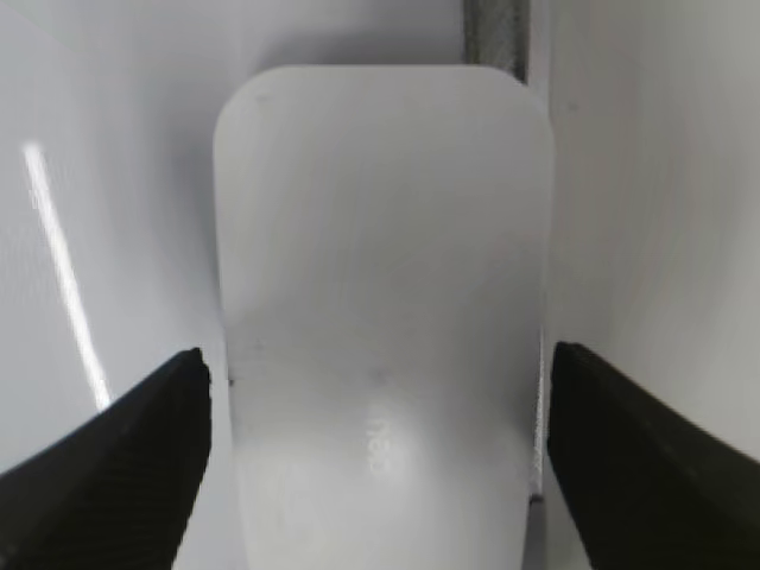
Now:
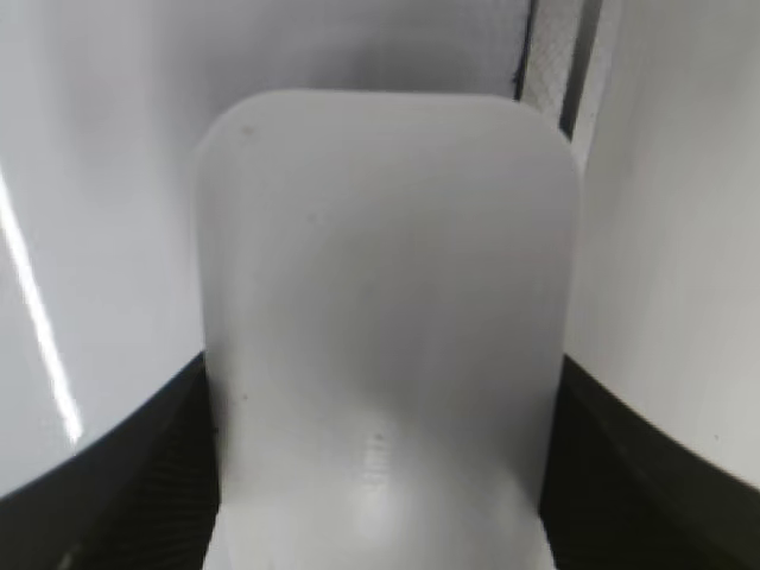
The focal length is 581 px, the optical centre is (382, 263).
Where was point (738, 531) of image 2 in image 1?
on the gripper
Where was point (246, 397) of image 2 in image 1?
moved
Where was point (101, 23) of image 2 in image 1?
out of view
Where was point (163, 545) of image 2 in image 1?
on the gripper
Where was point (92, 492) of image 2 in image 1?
on the gripper
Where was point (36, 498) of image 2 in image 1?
on the gripper
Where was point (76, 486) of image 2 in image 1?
on the gripper
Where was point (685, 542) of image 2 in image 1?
on the gripper
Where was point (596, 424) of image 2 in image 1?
on the gripper
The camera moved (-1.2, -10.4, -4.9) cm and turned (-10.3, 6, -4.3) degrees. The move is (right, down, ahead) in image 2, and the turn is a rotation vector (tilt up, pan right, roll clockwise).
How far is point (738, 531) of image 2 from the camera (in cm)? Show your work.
Match in image 1: it moves with the camera, so can't triangulate
Depth by eye ≈ 6.1 cm
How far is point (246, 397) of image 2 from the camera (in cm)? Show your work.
Match in image 1: it moved, so can't triangulate
Depth by eye ≈ 10.4 cm
